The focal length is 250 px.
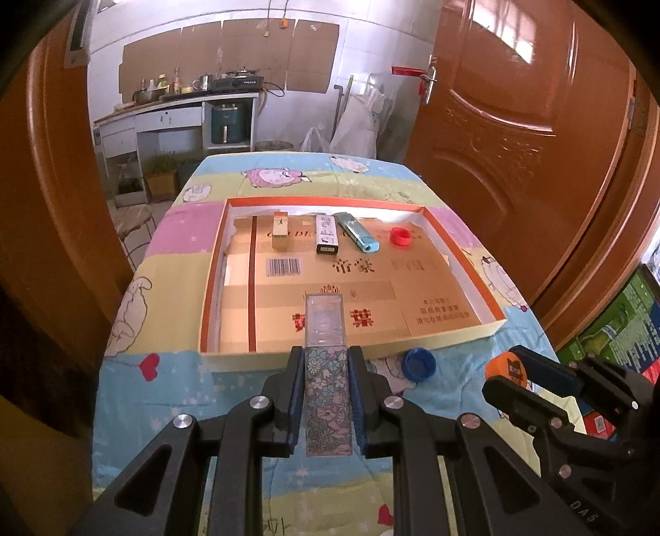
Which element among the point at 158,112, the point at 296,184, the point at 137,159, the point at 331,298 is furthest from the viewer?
the point at 137,159

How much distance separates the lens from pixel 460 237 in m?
0.401

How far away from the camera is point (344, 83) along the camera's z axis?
1.549 m

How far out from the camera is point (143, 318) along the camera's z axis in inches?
7.78

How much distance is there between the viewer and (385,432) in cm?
7.0

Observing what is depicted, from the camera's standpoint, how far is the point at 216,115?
1.261m

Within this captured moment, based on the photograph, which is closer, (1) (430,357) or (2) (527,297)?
(1) (430,357)

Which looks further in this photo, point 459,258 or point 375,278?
point 459,258

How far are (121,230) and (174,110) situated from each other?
845mm

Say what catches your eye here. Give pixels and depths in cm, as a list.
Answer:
- shallow cardboard tray (454,338): 22.2 cm
- red cap (401,237): 32.7 cm
- small tan box (281,231): 28.7 cm
- blue cap (420,365): 21.2 cm
- blue lighter (357,232): 31.8 cm

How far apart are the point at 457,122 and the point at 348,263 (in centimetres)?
80.1

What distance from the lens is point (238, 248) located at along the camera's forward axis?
0.282m

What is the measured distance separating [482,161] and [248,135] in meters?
1.444

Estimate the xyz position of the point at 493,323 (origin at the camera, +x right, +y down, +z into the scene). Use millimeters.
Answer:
(173, 38, 223)

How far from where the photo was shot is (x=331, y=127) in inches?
69.46

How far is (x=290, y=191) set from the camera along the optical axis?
0.411 metres

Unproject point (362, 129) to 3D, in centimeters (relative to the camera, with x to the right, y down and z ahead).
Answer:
(19.7, -91.4, 124.4)

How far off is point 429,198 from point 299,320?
43.2 cm
